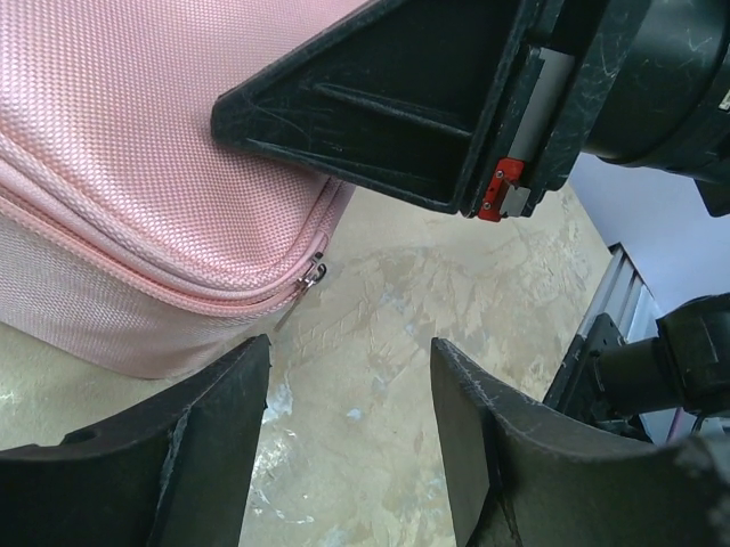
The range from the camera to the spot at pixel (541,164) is 12.1 cm.
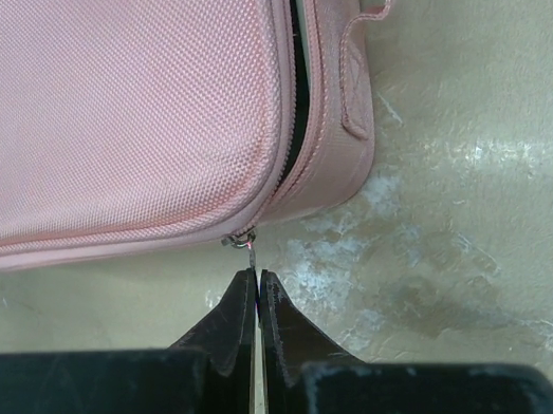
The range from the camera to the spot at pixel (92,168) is 14.9 cm.
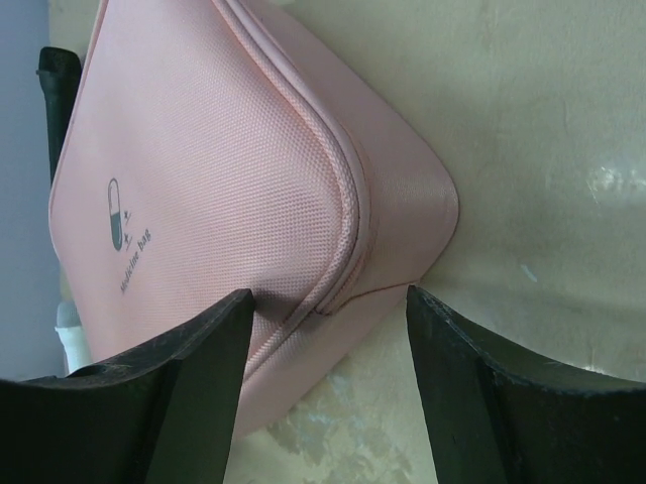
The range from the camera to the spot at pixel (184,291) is 18.5 cm.
